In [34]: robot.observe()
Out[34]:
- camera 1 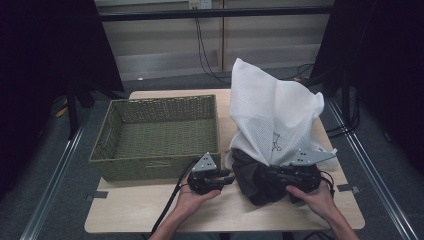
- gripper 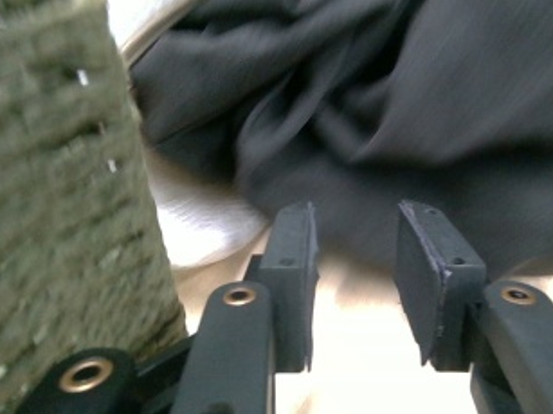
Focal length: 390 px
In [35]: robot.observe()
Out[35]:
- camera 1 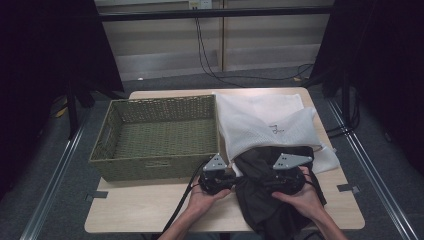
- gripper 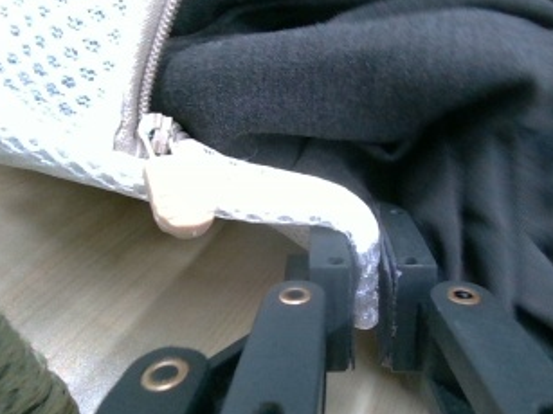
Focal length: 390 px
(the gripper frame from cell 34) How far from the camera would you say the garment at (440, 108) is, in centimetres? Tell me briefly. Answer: It's roughly 16.1 cm from the lens.
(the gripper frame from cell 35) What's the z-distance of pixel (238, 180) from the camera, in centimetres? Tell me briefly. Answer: Approximately 9.2 cm.
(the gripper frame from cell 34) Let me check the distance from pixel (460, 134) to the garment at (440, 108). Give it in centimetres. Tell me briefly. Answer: Roughly 1.4 cm.
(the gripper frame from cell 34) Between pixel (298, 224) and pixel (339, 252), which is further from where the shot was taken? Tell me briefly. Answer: Pixel (339, 252) is the more distant one.
